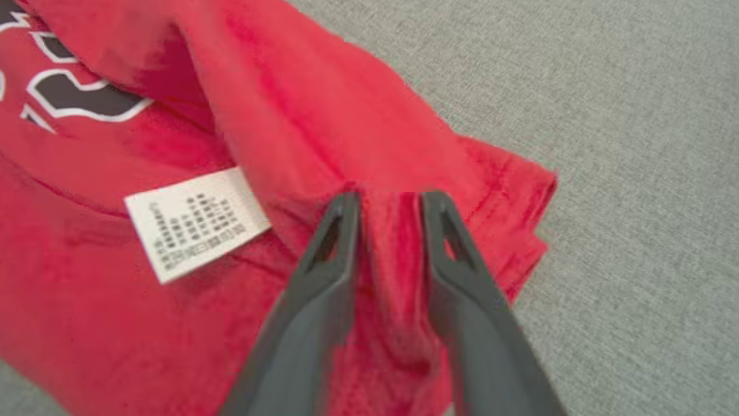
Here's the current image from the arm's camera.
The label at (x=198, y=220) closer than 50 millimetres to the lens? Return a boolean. false
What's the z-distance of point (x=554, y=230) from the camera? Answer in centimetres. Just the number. 16.1
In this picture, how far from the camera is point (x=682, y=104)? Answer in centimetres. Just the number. 19.6
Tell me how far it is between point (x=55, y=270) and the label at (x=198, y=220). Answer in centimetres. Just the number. 4.8
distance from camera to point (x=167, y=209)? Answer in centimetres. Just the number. 11.4
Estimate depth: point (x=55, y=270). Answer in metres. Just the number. 0.128
